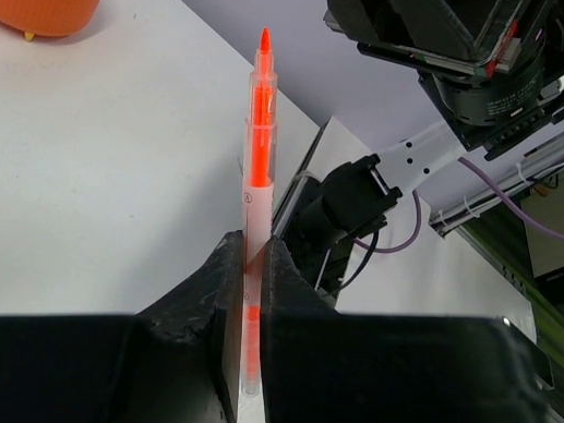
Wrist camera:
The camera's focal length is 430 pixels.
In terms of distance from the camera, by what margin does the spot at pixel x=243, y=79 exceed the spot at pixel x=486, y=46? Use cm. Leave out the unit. 56.1
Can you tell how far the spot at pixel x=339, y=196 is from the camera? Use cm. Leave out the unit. 50.6
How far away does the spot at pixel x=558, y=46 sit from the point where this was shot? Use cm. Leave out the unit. 22.5
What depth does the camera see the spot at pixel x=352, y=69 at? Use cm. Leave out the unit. 73.2
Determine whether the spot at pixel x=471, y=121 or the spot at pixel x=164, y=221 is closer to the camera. spot at pixel x=471, y=121
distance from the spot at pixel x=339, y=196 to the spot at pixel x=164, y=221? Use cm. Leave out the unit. 20.3
